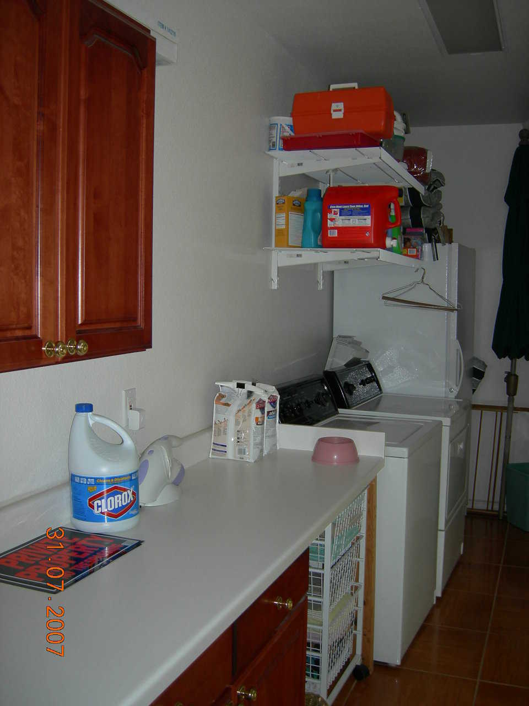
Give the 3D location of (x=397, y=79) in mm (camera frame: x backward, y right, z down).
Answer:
(-3600, 697, -1429)

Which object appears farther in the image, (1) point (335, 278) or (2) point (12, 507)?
(1) point (335, 278)

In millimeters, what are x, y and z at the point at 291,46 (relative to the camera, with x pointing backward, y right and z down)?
(-3109, 121, -1384)

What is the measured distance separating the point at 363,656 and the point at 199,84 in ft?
7.03

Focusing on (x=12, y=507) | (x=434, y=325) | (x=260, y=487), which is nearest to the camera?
(x=12, y=507)

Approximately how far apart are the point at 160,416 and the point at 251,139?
4.11 feet

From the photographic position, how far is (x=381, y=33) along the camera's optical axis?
2957 mm

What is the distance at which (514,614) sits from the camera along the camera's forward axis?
123 inches

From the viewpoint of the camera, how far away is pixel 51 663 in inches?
41.4

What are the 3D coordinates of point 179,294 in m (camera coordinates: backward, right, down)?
(-2.27, -0.28, -0.19)

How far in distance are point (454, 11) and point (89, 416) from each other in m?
2.17

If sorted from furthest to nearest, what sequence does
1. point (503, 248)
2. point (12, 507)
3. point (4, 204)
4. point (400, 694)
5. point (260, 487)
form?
point (503, 248) → point (400, 694) → point (260, 487) → point (12, 507) → point (4, 204)

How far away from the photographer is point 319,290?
3.82 m

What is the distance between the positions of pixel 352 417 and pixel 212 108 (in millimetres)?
1469

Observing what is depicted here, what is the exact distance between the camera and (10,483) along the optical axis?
1569 mm

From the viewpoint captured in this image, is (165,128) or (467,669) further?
(467,669)

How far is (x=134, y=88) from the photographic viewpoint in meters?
1.40

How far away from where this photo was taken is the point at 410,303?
3.72 metres

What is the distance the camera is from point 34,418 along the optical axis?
5.37ft

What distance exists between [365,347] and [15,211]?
297cm

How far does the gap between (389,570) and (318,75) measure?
8.09ft

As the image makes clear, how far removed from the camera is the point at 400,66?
339cm

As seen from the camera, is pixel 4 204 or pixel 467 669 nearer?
pixel 4 204
